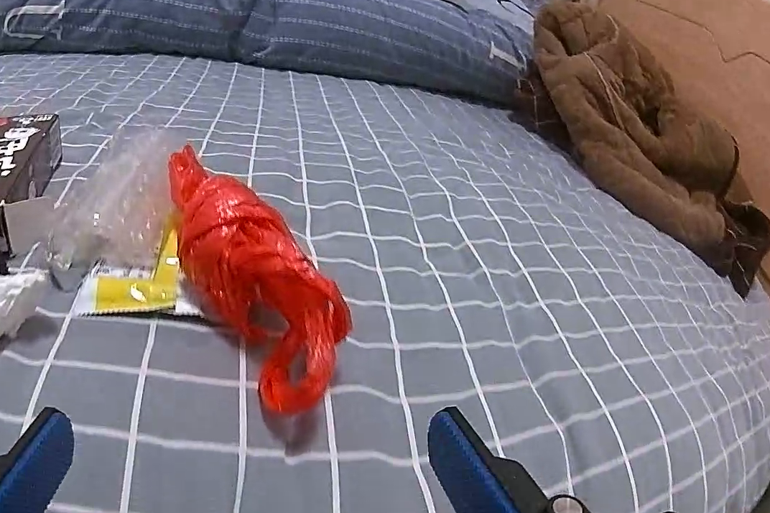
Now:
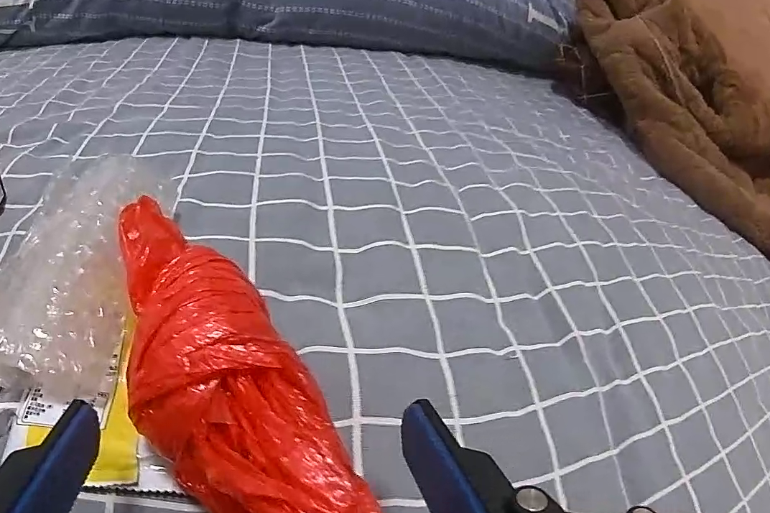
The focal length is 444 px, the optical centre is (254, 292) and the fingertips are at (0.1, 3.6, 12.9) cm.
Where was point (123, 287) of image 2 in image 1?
[169, 200]
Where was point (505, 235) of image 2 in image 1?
[436, 208]
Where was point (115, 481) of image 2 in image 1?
[159, 305]
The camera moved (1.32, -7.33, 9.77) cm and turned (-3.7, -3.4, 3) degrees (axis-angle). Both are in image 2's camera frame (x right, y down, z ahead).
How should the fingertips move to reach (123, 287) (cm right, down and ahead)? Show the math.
Match in image 1: (169, 200)
Lens distortion: small
Without the rotation = (169, 200) rotated by (3.7, 3.4, -3) degrees = (189, 175)
Parallax in y = 175 - 287 = -112 px
Pixels from centre = 175 - 292 = -117 px
Depth = (focal length × move down - pixels from centre × move ahead) / parallax = (444 × (-7.33) - (-117) × 9.77) / (-112) = (-3254.52 - (-1143.09)) / (-112) = -2111.43 / (-112) = 18.9 cm
Right of the camera ≈ -5.7 cm
Down from the camera ≈ -0.2 cm
From the fingertips = (right, down, depth) - fingertips = (-5.7, -0.2, 18.9) - (0.1, 3.6, 12.9) = (-5.8, -3.8, 6.0) cm
If I closed now, would that point be between the fingertips? no
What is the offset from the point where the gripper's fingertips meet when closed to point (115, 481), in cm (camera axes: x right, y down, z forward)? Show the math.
Match in image 1: (159, 305)
Lens distortion: too large to triangulate
Estimated depth ≈ 14.3 cm
Right of the camera ≈ -5.0 cm
Down from the camera ≈ 6.7 cm
From the fingertips = (right, down, depth) - fingertips = (-5.0, 6.7, 14.3) - (0.1, 3.6, 12.9) = (-5.1, 3.1, 1.4) cm
If I closed now, would that point be between the fingertips? no
